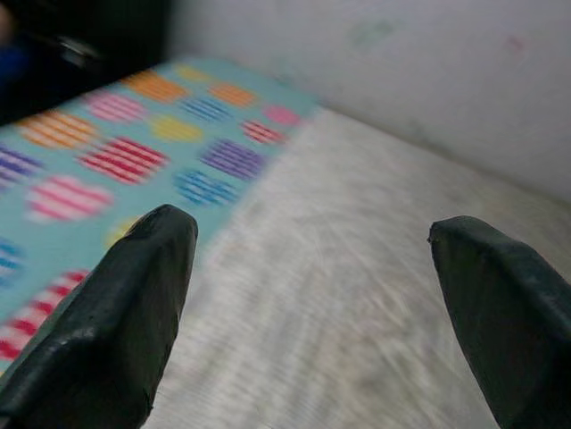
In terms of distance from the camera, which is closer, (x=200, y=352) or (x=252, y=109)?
(x=200, y=352)

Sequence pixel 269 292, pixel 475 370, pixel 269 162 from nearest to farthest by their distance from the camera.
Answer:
1. pixel 475 370
2. pixel 269 292
3. pixel 269 162

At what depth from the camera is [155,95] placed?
3.163 feet

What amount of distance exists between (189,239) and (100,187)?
2.085 feet

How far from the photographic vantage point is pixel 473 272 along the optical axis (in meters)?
0.081

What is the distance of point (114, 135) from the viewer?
2.561 ft

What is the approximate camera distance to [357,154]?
1.067 meters

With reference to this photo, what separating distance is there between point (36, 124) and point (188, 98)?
1.261 feet

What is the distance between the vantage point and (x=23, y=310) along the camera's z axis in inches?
17.51

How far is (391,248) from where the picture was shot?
0.752m

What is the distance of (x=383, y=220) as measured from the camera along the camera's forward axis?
32.70 inches

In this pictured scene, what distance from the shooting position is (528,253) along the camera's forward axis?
72 mm

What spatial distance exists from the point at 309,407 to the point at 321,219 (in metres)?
0.388

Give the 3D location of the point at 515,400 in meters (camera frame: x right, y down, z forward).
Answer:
(0.043, 0.036, 0.068)

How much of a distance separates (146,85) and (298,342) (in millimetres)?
811

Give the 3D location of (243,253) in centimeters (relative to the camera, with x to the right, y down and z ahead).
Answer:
(-7.1, 7.4, 62.1)

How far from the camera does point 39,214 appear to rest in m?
0.565

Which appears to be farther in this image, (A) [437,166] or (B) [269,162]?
(A) [437,166]

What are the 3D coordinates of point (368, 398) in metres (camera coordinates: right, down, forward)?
(0.109, 0.248, 0.479)

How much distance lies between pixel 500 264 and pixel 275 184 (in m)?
0.750

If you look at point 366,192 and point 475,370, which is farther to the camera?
point 366,192

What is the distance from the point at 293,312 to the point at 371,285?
172 mm

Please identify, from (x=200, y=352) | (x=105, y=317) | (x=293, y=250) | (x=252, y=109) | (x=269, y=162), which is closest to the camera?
(x=105, y=317)
